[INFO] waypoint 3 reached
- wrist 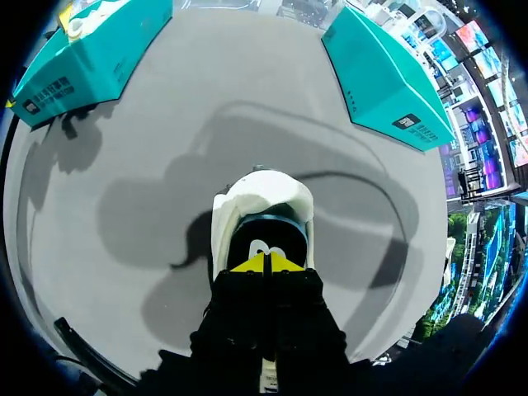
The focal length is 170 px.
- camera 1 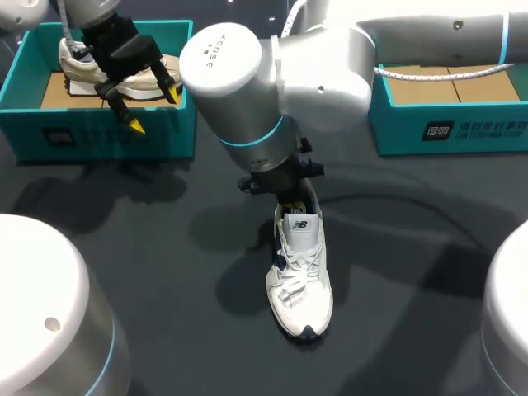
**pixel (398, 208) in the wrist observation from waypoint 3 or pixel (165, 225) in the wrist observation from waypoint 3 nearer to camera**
pixel (165, 225) in the wrist observation from waypoint 3

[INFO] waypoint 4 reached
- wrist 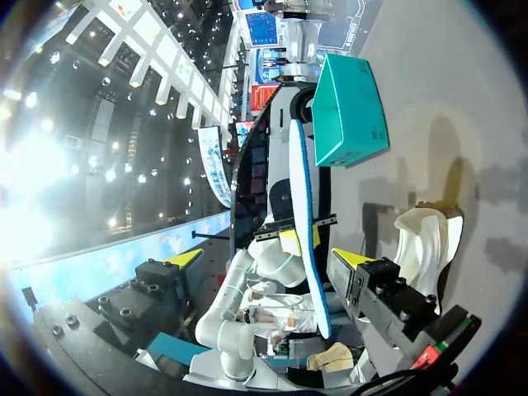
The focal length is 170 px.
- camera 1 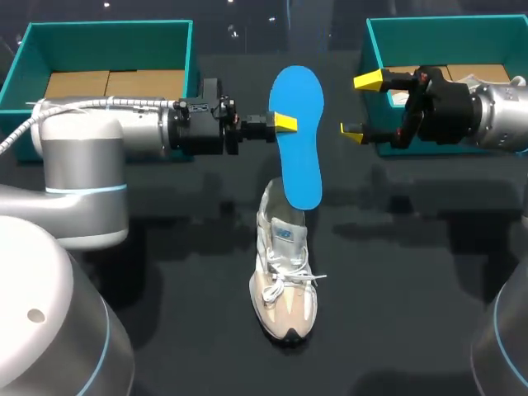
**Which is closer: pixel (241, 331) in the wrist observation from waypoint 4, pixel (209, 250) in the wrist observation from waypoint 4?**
pixel (241, 331) in the wrist observation from waypoint 4

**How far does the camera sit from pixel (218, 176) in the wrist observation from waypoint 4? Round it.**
722 cm

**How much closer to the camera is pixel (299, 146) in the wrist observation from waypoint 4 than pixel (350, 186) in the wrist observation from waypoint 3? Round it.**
12 cm

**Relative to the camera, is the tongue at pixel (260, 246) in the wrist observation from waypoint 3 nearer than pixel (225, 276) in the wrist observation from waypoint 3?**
no

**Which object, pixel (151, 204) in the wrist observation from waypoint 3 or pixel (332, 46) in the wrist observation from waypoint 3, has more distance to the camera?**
pixel (332, 46) in the wrist observation from waypoint 3

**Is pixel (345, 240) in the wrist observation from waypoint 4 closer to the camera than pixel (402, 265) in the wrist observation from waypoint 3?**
no

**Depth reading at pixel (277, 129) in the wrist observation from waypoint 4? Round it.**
271 cm

